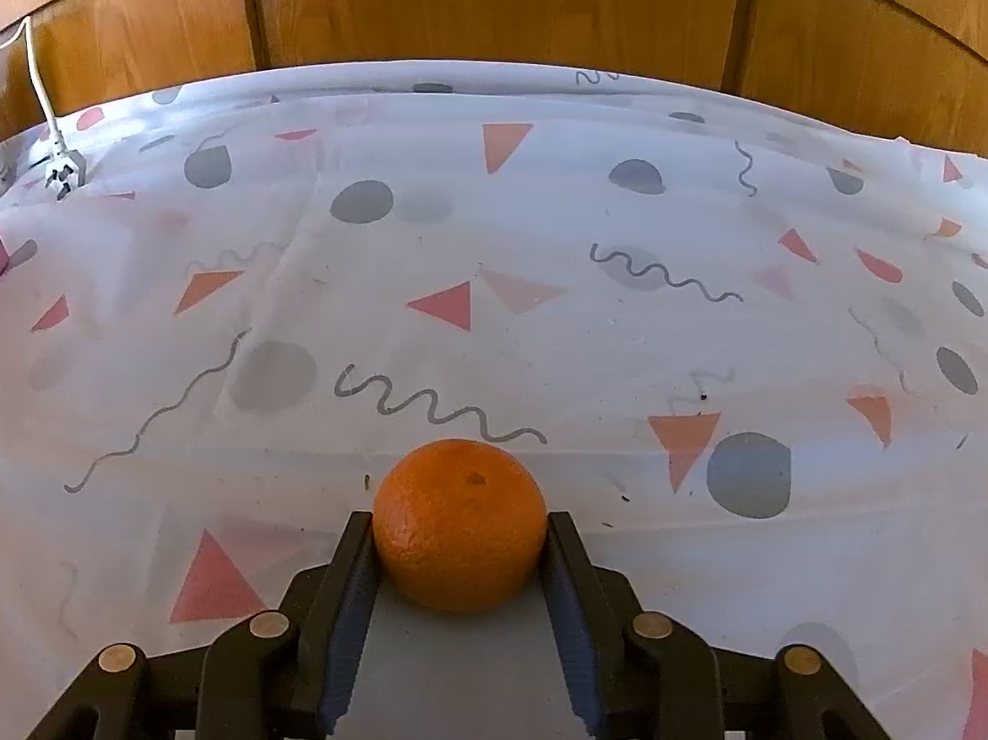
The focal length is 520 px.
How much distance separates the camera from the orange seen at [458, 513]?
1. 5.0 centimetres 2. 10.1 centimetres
2.
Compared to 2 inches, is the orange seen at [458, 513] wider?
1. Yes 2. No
2.
